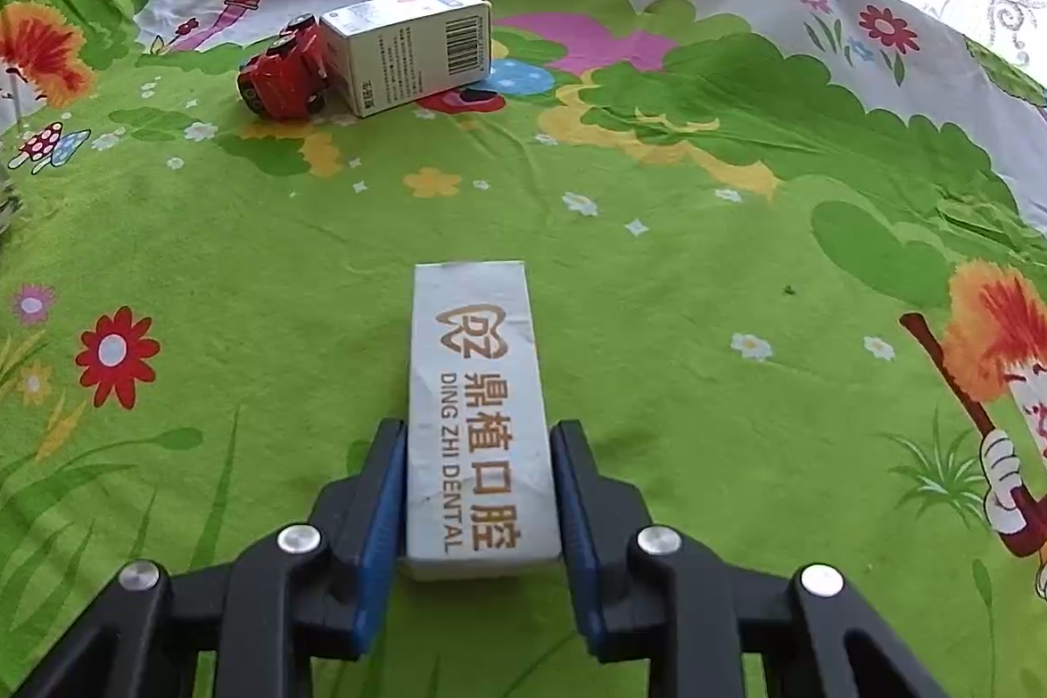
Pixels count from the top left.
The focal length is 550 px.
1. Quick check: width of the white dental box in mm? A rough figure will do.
29 mm
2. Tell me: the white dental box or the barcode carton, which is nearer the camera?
The white dental box
